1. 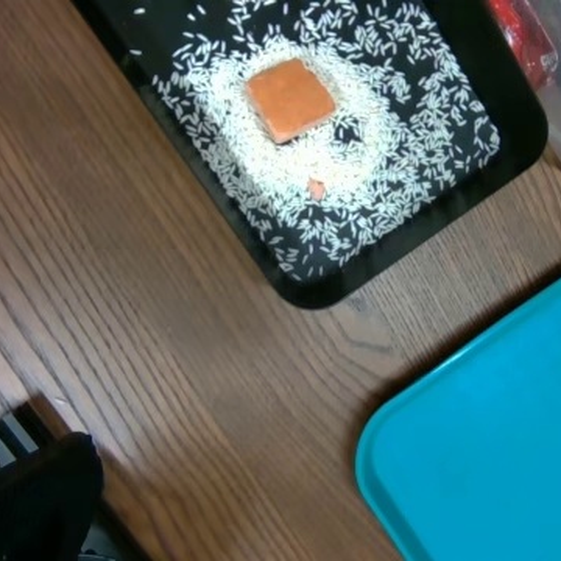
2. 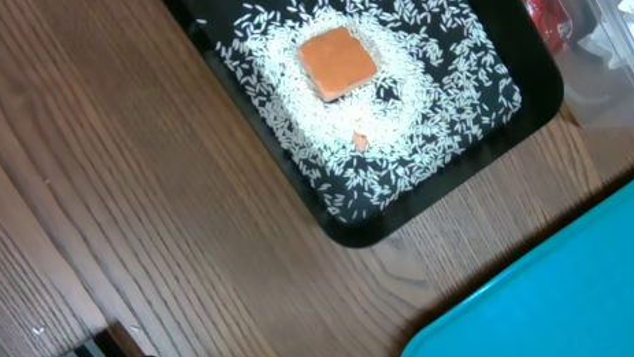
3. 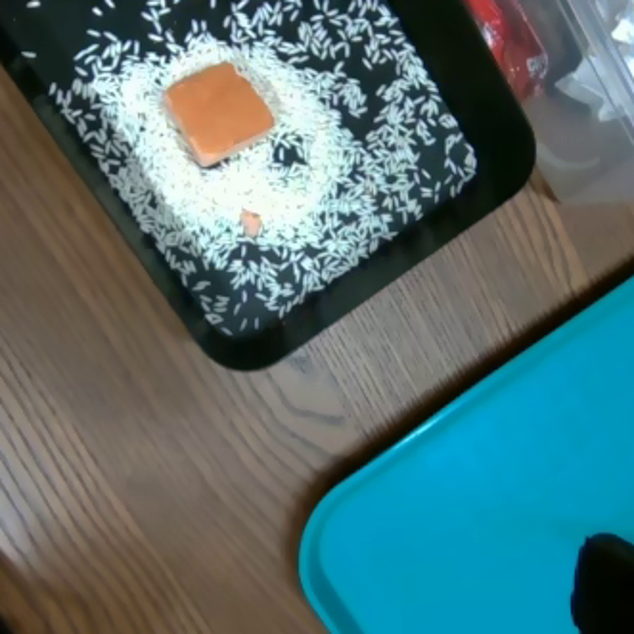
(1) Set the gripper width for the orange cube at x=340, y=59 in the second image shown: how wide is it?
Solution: Approx. 39 mm.
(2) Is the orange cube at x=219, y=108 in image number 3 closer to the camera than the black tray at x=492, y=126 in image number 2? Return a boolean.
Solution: True
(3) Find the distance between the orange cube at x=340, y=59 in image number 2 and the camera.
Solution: Approx. 282 mm.
